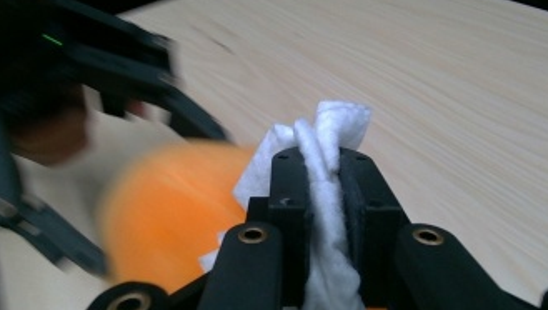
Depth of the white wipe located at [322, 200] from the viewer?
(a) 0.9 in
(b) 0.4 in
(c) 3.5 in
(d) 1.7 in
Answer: (c) 3.5 in
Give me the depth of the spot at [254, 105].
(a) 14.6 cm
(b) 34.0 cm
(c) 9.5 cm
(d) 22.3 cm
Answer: (b) 34.0 cm
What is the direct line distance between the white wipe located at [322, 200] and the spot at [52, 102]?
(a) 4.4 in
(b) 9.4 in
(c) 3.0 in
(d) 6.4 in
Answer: (d) 6.4 in
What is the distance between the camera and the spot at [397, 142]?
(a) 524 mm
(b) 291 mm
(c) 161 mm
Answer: (b) 291 mm
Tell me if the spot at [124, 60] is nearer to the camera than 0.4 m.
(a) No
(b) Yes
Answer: (b) Yes
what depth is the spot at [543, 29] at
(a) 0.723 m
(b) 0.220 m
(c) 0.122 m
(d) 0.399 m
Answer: (d) 0.399 m
